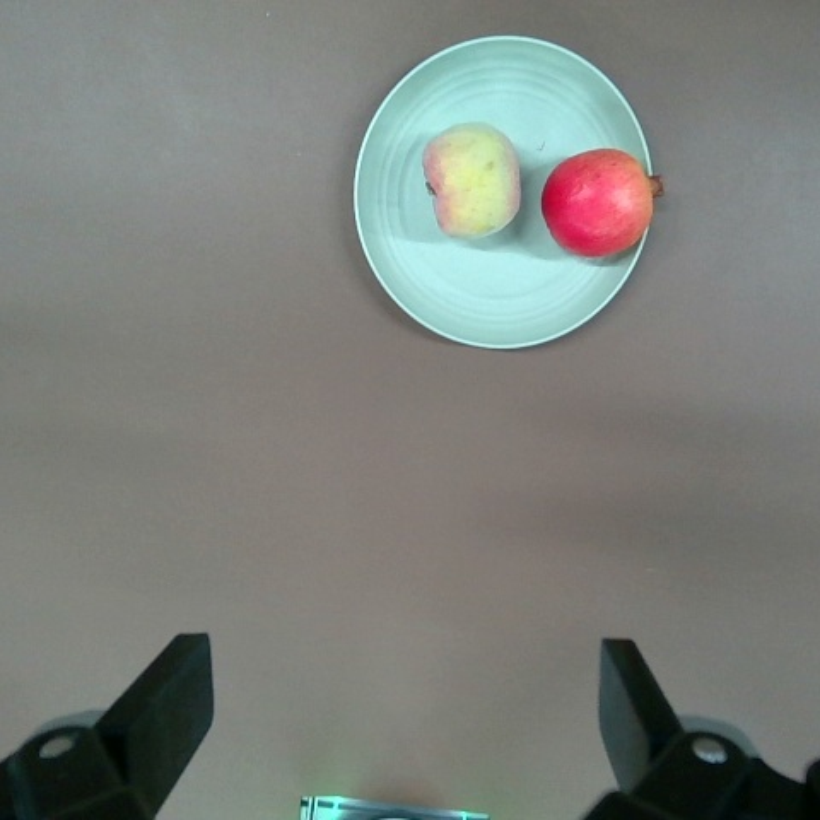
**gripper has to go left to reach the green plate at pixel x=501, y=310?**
Nope.

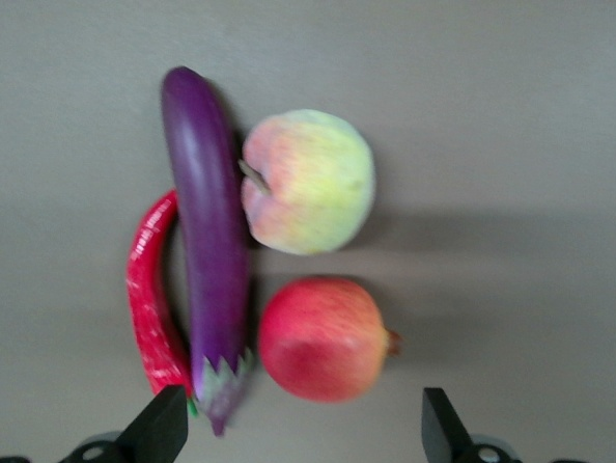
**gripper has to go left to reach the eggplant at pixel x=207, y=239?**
Yep.

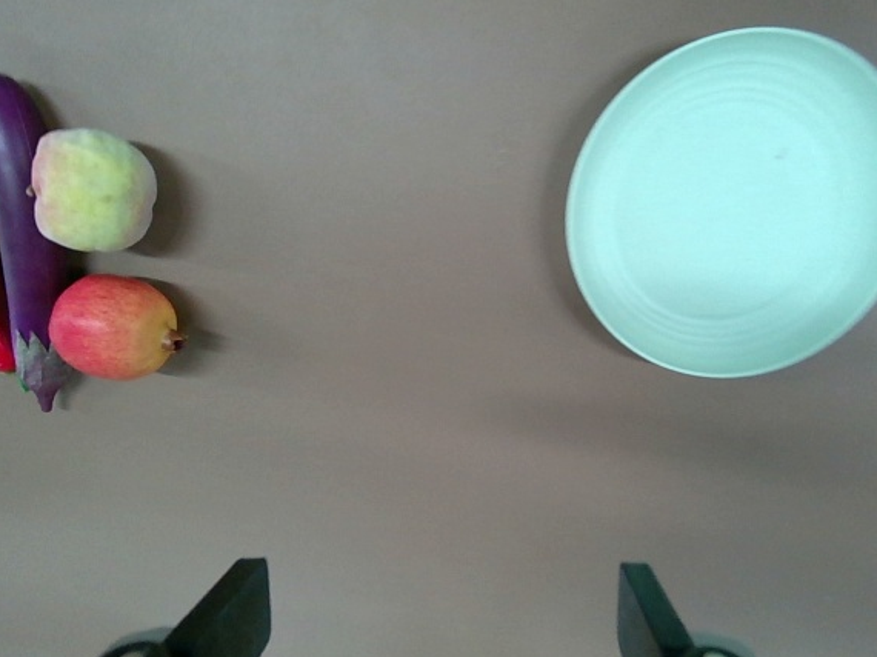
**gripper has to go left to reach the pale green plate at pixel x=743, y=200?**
Nope.

